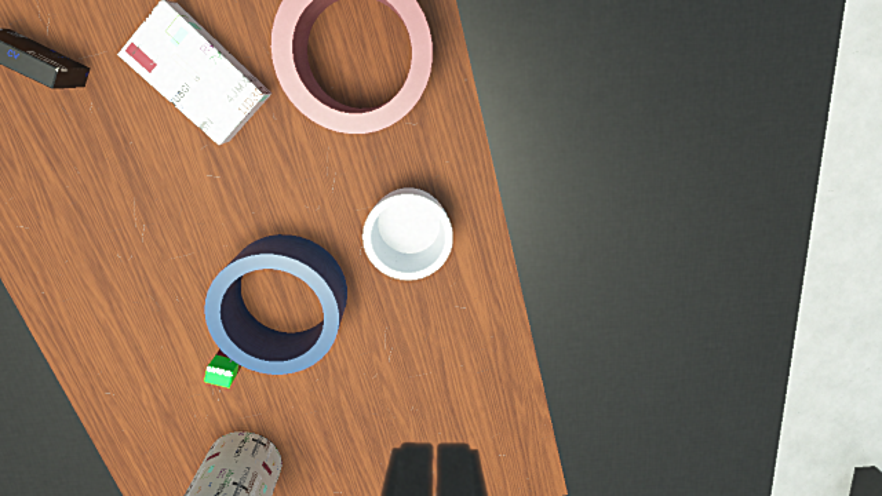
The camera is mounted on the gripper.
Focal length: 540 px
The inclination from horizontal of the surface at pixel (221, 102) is 0 degrees.
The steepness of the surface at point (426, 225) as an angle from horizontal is 0 degrees.
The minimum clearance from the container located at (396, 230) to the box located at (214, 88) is 108 mm.
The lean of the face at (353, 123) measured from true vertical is 90 degrees.
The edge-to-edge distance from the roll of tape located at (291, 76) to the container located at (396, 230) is 48 mm.
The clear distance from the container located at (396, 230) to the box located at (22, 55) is 221 mm.
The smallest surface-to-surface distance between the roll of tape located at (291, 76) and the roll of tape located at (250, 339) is 97 mm.
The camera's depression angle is 71 degrees.
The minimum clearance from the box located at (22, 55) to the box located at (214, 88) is 33 mm.
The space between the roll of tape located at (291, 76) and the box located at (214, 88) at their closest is 20 mm.
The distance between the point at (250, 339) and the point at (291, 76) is 206 mm.
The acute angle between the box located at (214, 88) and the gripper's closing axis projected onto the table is 45 degrees.
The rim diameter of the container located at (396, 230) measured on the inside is 55 mm.
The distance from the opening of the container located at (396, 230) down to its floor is 37 mm.
